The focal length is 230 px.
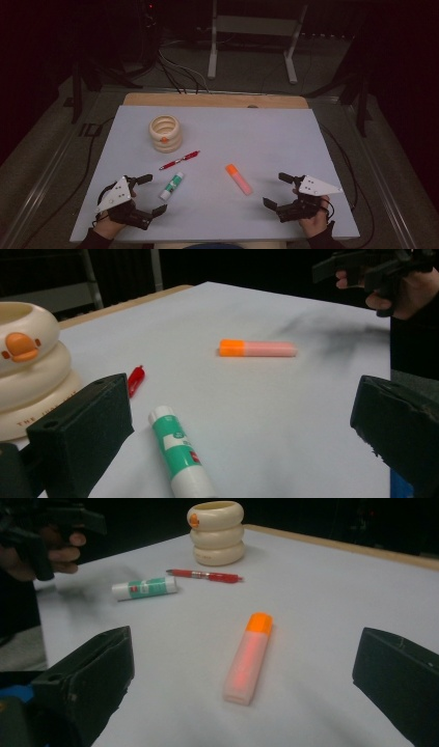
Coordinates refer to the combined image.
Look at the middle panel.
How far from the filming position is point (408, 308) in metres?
0.353

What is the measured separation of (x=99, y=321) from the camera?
430 millimetres

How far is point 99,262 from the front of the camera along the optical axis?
2027mm

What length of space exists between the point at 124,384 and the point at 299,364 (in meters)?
0.282

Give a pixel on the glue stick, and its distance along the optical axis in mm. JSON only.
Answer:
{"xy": [182, 453], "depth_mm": 165}

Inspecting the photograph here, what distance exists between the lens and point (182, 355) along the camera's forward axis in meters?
0.334

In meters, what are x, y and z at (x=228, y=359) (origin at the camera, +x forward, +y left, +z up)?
(0.328, -0.013, 0.021)

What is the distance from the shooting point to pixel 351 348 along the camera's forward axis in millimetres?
369

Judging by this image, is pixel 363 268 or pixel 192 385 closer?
pixel 192 385

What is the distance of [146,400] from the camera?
0.819ft

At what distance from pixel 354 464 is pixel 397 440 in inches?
5.87

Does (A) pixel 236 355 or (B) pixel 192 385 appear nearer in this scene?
(B) pixel 192 385

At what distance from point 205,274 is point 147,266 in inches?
58.27

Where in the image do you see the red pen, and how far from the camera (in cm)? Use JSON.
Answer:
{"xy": [135, 380], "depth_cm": 26.5}

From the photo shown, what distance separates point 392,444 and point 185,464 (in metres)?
0.125

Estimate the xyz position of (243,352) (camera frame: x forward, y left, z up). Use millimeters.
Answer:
(329, -36, 32)

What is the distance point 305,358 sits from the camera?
0.336 m

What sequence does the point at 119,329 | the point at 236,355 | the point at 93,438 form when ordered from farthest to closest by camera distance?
1. the point at 119,329
2. the point at 236,355
3. the point at 93,438

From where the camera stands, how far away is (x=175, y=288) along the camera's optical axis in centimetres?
71.0

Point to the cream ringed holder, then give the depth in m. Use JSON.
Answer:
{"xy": [23, 367], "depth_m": 0.178}
